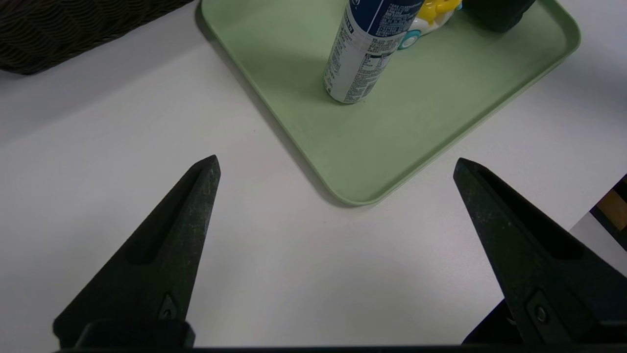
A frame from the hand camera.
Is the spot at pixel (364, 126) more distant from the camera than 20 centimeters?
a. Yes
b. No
a. Yes
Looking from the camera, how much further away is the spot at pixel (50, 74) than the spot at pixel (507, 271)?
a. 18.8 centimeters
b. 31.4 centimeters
a. 18.8 centimeters
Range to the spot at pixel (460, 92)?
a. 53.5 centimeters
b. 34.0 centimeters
b. 34.0 centimeters
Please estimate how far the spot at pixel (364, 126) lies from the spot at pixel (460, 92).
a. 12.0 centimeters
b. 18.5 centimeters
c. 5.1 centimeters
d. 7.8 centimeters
a. 12.0 centimeters
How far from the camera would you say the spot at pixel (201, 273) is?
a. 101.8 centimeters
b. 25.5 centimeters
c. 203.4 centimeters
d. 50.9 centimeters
b. 25.5 centimeters
